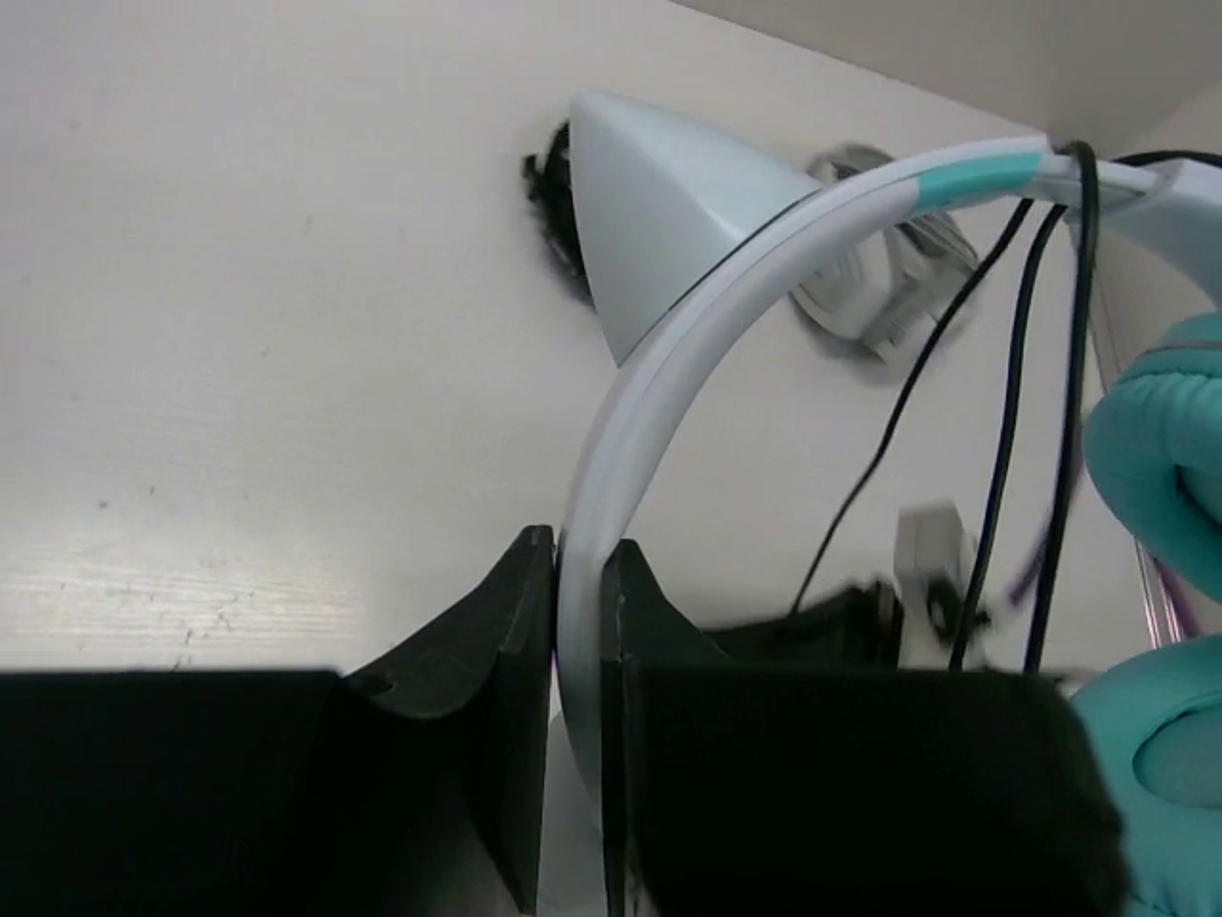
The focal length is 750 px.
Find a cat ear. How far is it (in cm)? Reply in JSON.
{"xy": [659, 211], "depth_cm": 12.8}
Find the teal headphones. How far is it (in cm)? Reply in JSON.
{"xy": [1156, 459], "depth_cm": 15.8}
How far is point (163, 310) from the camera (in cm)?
47.8
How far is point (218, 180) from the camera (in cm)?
51.4
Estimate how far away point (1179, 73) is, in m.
0.793
